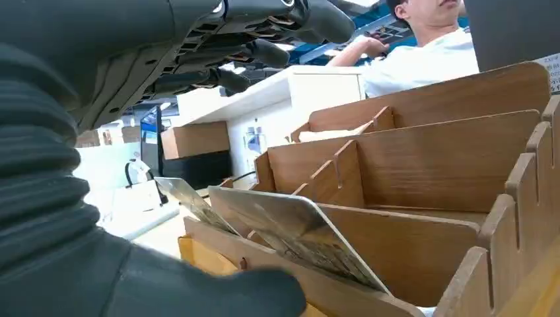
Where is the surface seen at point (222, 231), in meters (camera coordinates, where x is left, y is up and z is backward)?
(0.038, -0.040, -0.167)

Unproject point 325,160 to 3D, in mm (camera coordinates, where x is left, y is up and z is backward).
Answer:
(-30, 3, -218)

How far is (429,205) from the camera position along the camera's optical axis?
0.560 feet

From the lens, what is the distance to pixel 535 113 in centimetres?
12.9

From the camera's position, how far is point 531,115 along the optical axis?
0.424 ft

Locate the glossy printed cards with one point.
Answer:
(290,234)

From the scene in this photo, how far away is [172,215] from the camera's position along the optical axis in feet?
1.82

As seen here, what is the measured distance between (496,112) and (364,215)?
0.389 ft

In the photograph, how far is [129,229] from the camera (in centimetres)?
45.7

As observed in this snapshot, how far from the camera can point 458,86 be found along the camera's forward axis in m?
0.18

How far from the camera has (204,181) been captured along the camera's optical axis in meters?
1.14

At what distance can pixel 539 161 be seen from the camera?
0.11 m
